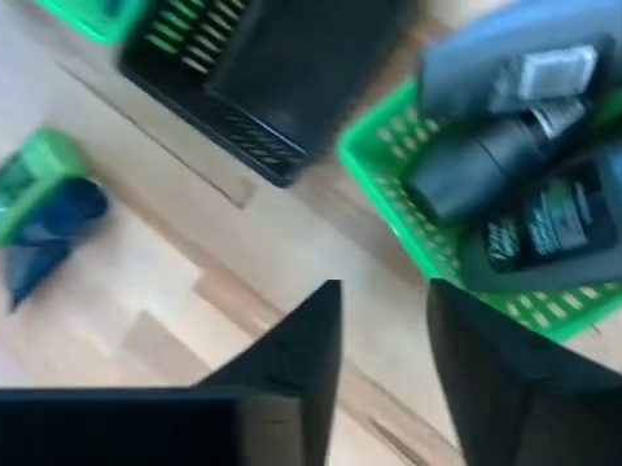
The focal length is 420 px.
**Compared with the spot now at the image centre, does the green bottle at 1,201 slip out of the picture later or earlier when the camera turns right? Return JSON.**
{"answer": "earlier"}

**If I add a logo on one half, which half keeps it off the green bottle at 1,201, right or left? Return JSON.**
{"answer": "right"}

